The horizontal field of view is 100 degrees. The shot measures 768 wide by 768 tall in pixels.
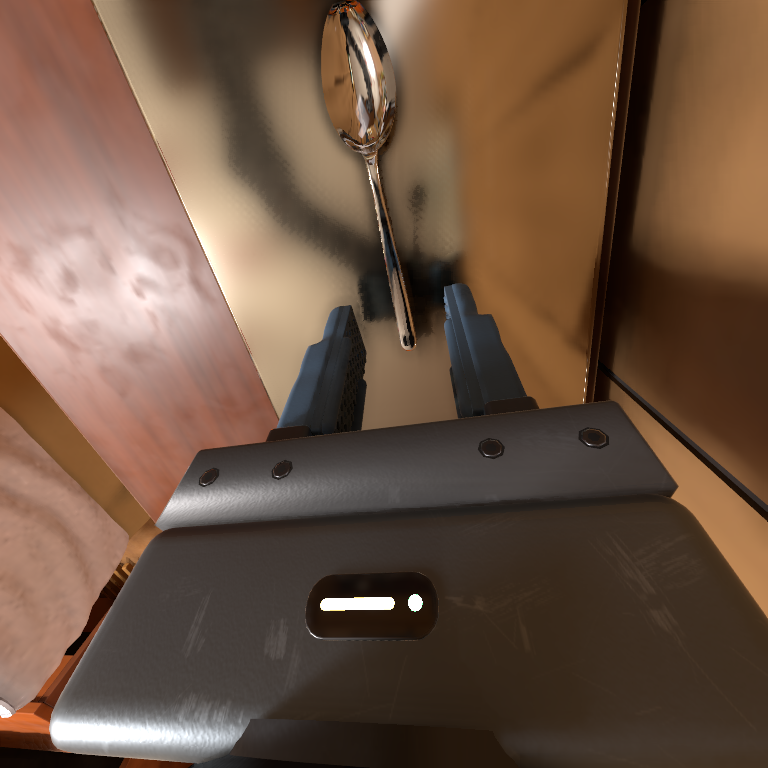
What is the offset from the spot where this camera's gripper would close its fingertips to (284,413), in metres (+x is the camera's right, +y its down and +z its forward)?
(-0.039, 0.038, -0.053)

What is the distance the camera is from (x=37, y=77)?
0.488 ft

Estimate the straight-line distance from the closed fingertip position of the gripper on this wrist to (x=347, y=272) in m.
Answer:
0.044

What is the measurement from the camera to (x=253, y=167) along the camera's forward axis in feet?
0.487

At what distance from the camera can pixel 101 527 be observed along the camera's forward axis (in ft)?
2.538

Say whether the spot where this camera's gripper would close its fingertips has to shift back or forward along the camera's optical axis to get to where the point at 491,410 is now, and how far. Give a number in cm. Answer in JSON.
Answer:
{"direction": "back", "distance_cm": 7.3}

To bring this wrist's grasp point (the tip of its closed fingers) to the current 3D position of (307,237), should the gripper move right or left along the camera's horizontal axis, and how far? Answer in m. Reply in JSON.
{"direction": "left", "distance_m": 0.047}

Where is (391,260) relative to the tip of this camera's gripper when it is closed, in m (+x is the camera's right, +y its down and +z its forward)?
(-0.005, -0.031, 0.005)

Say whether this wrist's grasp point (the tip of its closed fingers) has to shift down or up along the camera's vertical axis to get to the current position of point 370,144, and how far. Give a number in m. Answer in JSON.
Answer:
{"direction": "up", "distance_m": 0.072}

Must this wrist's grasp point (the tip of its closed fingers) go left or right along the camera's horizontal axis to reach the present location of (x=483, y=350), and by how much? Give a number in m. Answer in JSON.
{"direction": "right", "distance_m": 0.022}

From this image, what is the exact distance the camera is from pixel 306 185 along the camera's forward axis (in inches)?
5.91

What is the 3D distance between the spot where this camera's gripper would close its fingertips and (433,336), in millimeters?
36

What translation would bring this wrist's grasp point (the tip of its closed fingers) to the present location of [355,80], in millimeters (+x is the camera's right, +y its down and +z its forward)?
(-20, -93, -22)

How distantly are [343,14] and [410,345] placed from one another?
13.4 centimetres

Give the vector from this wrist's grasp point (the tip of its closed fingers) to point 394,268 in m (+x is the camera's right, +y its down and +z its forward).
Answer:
(-0.003, -0.028, 0.007)

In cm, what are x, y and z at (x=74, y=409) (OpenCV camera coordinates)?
(-24.2, 2.0, 24.9)

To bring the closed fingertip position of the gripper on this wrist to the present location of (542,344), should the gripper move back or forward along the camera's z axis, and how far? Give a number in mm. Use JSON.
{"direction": "forward", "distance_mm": 27}

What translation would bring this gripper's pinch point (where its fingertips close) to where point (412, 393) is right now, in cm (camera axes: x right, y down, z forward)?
(0.9, 3.5, 5.0)
